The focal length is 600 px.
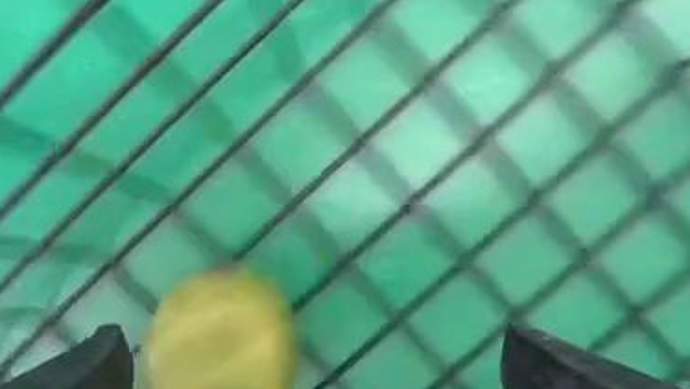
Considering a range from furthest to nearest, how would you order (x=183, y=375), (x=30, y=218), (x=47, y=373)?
(x=30, y=218) > (x=183, y=375) > (x=47, y=373)

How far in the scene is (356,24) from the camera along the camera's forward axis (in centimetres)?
19.7

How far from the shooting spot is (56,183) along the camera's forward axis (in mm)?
189

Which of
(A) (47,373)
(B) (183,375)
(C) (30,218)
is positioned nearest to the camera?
(A) (47,373)

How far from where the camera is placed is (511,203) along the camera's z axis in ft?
0.67

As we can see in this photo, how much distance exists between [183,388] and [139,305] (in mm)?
53

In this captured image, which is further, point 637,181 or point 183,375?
point 637,181

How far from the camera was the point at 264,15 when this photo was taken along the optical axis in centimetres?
19.3

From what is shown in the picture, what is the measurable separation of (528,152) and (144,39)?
0.13 metres

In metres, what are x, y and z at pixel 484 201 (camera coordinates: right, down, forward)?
(0.045, 0.003, 0.204)

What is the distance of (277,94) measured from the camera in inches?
7.70

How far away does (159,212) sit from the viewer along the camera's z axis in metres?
0.19

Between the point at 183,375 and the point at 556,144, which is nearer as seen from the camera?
the point at 183,375

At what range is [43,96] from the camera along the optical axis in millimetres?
187

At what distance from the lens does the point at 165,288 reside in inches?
7.66

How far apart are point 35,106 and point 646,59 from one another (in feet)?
0.65

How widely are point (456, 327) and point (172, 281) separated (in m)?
0.10

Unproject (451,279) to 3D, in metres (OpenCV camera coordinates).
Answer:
(0.035, 0.029, 0.205)

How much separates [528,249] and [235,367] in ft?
0.35

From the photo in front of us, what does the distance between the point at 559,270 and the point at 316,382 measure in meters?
0.09

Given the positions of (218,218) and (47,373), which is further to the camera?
(218,218)

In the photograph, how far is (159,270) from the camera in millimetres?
195

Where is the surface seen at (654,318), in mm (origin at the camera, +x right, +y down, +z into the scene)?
(104, 42, 213)
